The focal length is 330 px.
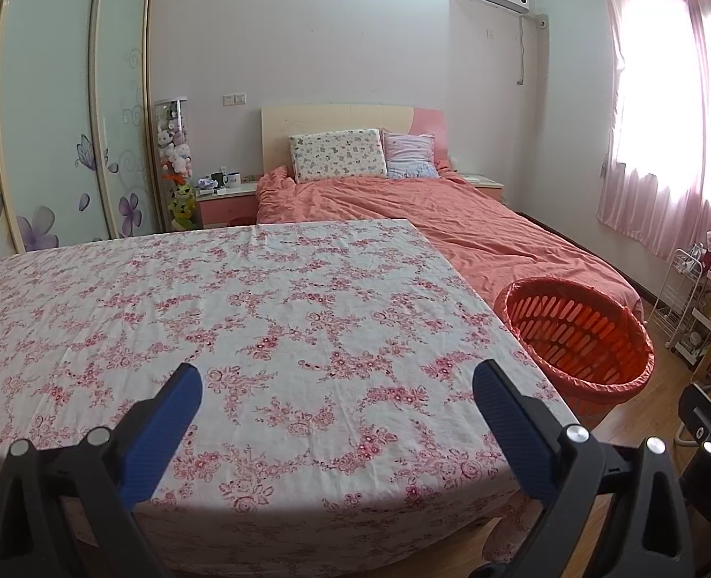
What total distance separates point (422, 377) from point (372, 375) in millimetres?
50

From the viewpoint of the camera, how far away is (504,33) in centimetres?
214.8

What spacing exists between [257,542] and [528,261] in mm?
1238

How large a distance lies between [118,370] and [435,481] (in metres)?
0.327

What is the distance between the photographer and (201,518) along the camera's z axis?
18.2cm

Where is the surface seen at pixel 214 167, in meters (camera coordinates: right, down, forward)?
(-1.057, -0.913, 2.206)

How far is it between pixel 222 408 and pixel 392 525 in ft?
0.605

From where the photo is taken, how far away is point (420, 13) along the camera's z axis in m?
1.957

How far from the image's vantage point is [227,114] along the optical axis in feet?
6.709

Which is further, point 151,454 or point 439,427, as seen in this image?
point 439,427

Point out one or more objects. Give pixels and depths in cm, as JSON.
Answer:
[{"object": "floral tabletop", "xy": [245, 313], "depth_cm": 39.4}]

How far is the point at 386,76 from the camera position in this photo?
7.199ft

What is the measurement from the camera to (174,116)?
5.887 ft

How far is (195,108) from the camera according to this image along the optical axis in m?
1.945

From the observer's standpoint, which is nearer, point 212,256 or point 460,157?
point 212,256

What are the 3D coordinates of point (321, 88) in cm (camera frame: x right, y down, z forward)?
(-24.1, -149.6, 213.0)

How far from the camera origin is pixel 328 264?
52.0 cm

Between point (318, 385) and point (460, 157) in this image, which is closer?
point (318, 385)
